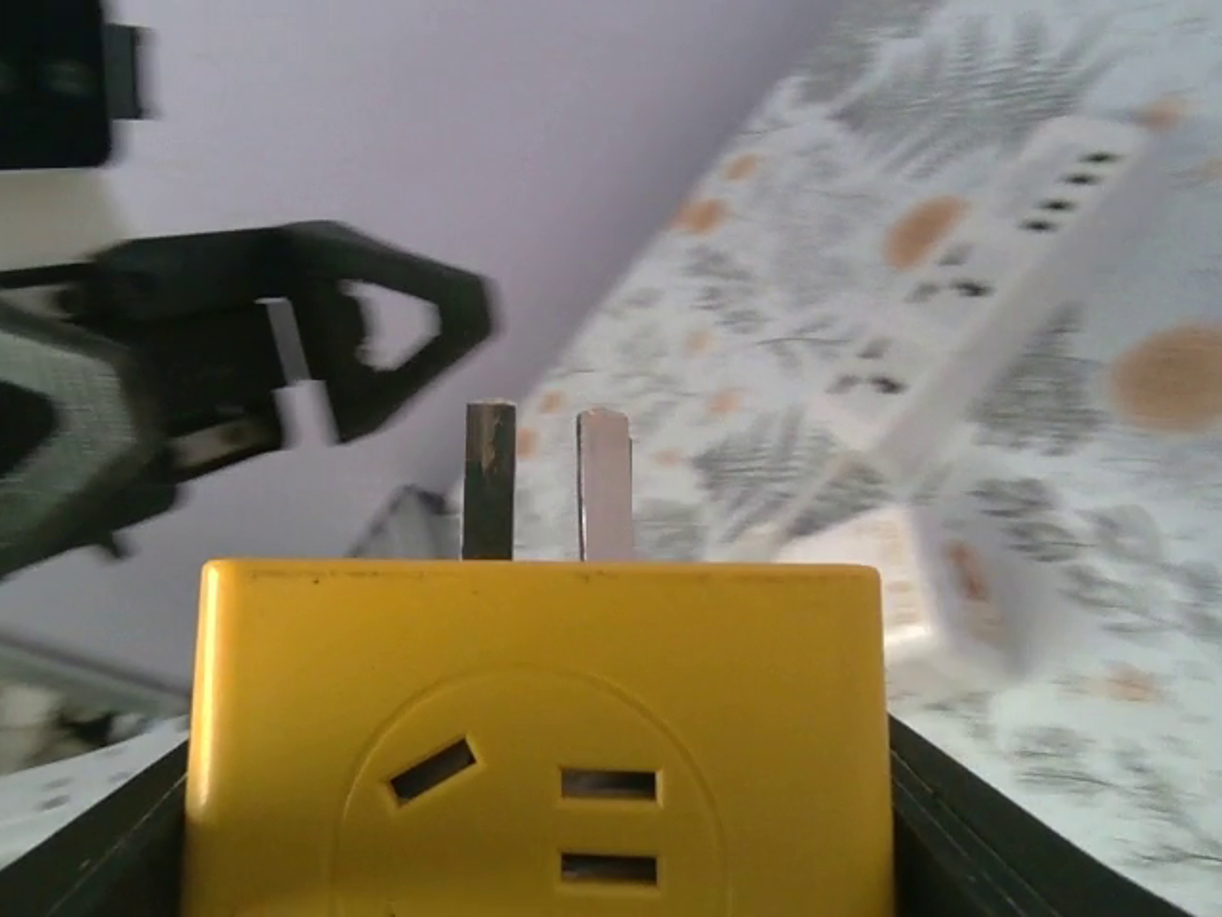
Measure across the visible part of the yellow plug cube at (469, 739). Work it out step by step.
Physical span ~ 5.7 cm
Edge pixels: (193, 739), (886, 739)
Span in the image = 886 - 193 = 693 px
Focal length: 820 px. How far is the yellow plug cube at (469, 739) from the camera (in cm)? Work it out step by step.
Distance from the camera = focal length * physical span / span in the image = 820 * 5.7 / 693 = 6.7 cm
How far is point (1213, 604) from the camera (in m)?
0.251
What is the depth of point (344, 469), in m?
0.690
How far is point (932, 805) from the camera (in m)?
0.069
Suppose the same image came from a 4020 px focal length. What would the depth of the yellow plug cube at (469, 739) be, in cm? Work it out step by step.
Distance from the camera = focal length * physical span / span in the image = 4020 * 5.7 / 693 = 33.1 cm
